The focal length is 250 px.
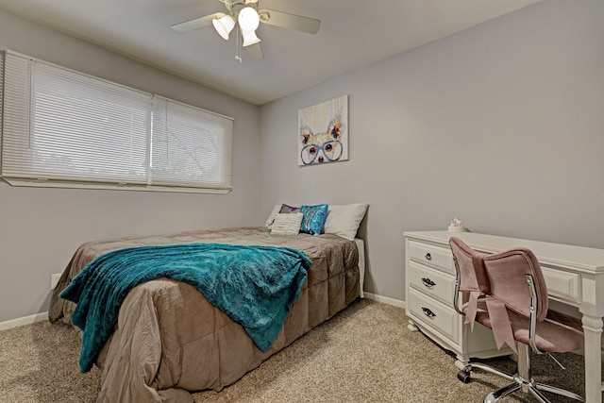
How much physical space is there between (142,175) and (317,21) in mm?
2324

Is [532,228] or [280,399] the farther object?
[532,228]

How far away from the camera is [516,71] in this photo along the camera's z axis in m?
1.94

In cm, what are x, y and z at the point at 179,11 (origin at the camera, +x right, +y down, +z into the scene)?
(-97, -150, 200)

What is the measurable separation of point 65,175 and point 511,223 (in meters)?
3.75

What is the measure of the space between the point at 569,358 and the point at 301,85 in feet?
11.4

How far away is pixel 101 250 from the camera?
1.78m

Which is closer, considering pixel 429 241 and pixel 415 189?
pixel 429 241

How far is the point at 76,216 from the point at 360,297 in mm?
2873

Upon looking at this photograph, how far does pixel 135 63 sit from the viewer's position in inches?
106

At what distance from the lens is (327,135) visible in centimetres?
311

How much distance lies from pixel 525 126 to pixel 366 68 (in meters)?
1.61

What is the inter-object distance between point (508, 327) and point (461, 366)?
0.58 metres

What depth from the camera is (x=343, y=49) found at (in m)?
2.49

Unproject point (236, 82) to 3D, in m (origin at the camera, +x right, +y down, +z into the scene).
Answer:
(-0.83, -1.51, 3.20)

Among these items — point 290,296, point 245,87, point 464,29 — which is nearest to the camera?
point 290,296

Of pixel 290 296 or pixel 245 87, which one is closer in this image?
pixel 290 296

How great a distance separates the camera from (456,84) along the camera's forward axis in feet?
7.34

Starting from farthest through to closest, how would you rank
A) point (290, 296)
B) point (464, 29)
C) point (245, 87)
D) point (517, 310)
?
1. point (245, 87)
2. point (464, 29)
3. point (290, 296)
4. point (517, 310)

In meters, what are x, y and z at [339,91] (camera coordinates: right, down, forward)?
(0.45, -1.33, 3.04)

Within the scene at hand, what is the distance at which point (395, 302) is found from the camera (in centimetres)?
257

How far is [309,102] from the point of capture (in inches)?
132

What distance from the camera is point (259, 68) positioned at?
9.30 ft
